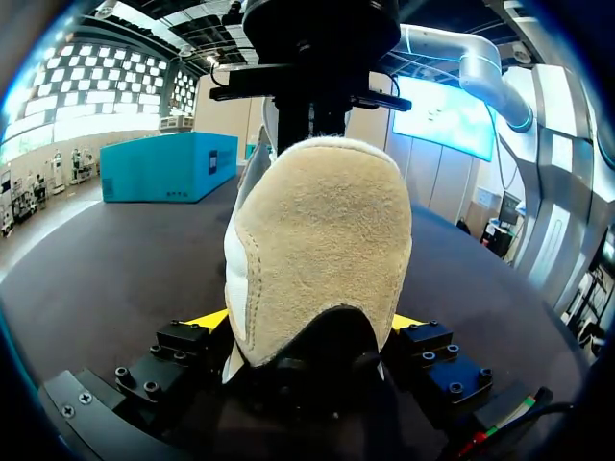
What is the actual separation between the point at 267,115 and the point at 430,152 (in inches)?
101.13

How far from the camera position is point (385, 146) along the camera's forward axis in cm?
194.4

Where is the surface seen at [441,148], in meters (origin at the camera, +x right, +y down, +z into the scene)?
(1.664, -1.068, 1.920)

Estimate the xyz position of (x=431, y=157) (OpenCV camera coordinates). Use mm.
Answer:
(1527, -938, 1992)

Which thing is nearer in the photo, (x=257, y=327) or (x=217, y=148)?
(x=257, y=327)

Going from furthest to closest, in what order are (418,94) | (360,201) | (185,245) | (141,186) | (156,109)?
1. (156,109)
2. (418,94)
3. (141,186)
4. (185,245)
5. (360,201)

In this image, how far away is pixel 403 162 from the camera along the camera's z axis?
1984 millimetres

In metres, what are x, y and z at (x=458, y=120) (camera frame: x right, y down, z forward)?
(1.427, -1.072, 1.261)

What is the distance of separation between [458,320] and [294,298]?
0.618ft

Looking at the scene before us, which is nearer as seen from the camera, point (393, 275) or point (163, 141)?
point (393, 275)

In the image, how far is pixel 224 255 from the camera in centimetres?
21.0

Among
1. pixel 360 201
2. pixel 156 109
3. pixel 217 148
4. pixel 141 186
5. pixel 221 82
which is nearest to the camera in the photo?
pixel 360 201

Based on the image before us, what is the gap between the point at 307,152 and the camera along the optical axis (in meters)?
0.051

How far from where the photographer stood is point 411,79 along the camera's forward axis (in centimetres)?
135.5

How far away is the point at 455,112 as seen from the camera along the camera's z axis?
1.252 metres

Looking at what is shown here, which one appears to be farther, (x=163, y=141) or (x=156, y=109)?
(x=156, y=109)

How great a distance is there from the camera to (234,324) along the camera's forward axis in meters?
0.075

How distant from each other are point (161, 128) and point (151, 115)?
31.86 inches

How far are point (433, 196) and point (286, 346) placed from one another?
8.986 feet

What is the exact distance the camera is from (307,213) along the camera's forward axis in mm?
55

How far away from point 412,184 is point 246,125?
212.7 cm

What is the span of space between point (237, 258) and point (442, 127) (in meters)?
2.120

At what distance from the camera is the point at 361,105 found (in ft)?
0.389
